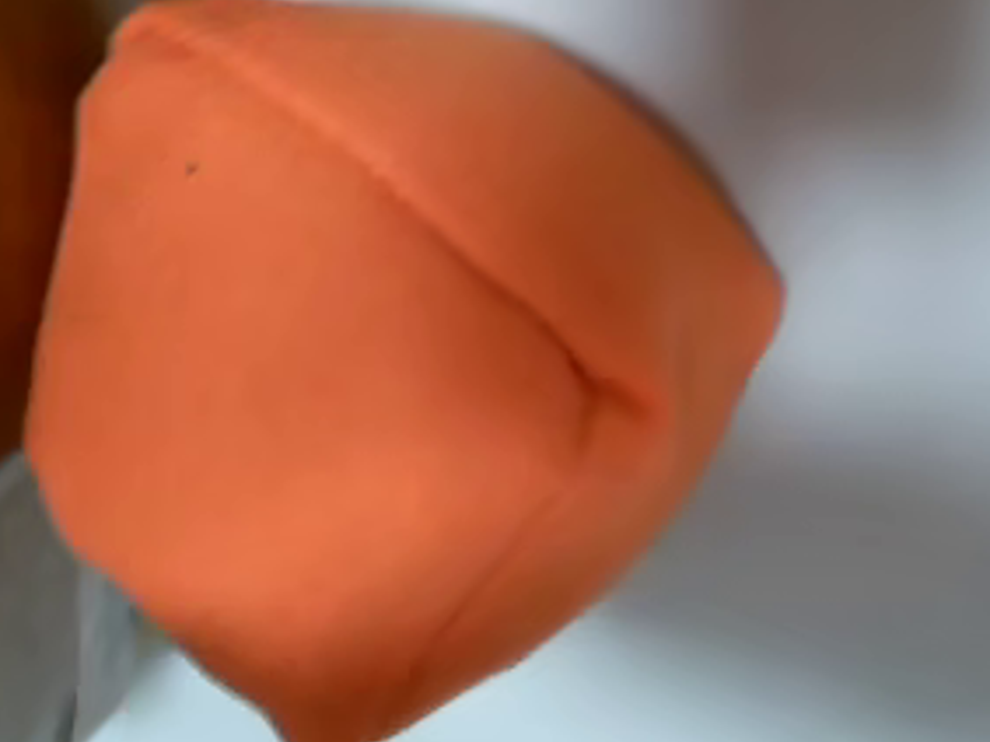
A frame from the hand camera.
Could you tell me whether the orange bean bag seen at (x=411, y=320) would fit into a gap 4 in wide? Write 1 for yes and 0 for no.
1
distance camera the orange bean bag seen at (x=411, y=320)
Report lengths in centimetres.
Approximately 8.5 cm
